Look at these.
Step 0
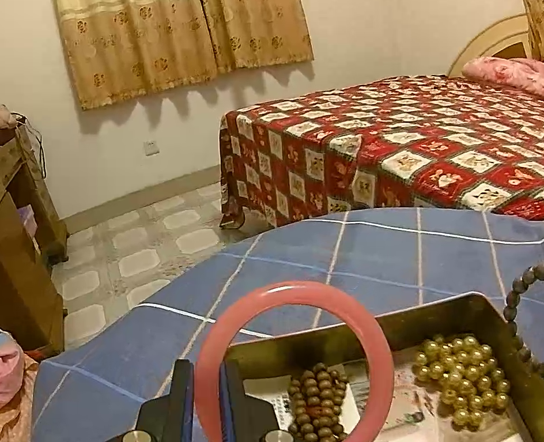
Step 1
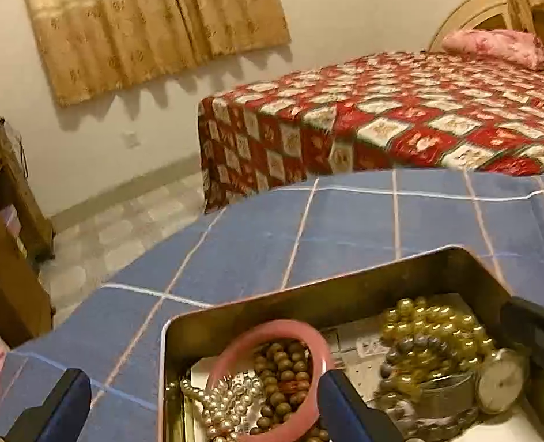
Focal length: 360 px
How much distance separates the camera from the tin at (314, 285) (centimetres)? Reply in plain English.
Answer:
Looking through the camera, the tin at (314, 285) is about 20.1 centimetres away.
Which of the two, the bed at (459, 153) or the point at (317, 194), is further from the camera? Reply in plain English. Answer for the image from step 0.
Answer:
Between the bed at (459, 153) and the point at (317, 194), the more distant from the lens is the point at (317, 194).
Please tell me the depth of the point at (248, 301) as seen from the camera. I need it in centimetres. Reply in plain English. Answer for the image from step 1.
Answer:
The depth of the point at (248, 301) is 19.6 centimetres.
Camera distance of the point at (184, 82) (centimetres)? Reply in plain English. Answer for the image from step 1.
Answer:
The camera sees the point at (184, 82) at a depth of 203.8 centimetres.
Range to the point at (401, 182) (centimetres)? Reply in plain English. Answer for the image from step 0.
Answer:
Measured from the camera, the point at (401, 182) is 60.8 centimetres away.
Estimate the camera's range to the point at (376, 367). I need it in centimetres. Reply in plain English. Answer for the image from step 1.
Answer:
Looking through the camera, the point at (376, 367) is about 19.5 centimetres away.
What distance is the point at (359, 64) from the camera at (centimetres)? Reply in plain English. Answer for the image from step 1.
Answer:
Along the camera's viewing axis, the point at (359, 64) is 145.3 centimetres out.
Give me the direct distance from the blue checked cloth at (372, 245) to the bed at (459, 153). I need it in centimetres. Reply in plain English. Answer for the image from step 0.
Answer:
Taking depth into account, the blue checked cloth at (372, 245) and the bed at (459, 153) are 38.3 centimetres apart.
